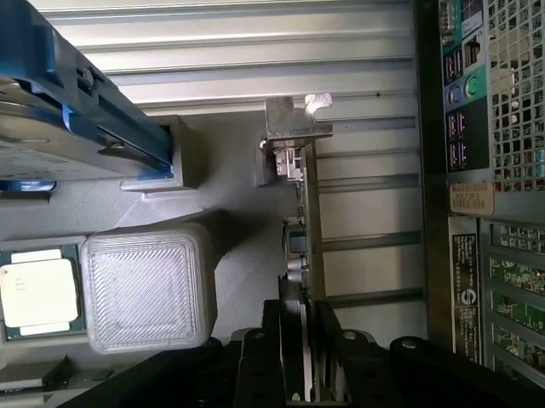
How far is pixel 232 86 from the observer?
21.8 cm

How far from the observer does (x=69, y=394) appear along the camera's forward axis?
0.19m

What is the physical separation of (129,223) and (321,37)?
17.3 centimetres

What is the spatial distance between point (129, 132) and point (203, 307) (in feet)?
0.25

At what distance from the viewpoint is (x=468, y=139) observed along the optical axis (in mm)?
186

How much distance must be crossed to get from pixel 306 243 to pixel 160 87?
14.6 centimetres

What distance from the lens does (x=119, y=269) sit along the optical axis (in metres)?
0.07

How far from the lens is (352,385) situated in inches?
3.04

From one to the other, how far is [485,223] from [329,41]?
0.15 m

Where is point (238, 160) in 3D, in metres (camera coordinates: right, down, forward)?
(-0.022, -0.031, 0.218)

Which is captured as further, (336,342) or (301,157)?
(301,157)

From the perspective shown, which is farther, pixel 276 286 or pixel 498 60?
pixel 276 286

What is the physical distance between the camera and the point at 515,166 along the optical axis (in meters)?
0.15

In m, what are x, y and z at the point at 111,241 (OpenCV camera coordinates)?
(-0.036, 0.008, 0.076)

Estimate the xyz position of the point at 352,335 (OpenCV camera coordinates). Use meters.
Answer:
(0.026, 0.041, 0.108)

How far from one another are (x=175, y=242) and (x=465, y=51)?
0.19 metres

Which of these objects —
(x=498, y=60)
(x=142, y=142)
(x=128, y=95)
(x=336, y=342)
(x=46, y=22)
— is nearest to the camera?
(x=46, y=22)

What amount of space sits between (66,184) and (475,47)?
0.25 meters

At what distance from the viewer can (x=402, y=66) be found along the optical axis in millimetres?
221

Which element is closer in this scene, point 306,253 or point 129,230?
point 129,230

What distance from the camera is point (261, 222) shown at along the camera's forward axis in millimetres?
220

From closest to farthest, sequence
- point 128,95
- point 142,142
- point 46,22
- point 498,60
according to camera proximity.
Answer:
point 46,22, point 142,142, point 498,60, point 128,95

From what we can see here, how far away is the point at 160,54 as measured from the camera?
0.21 metres
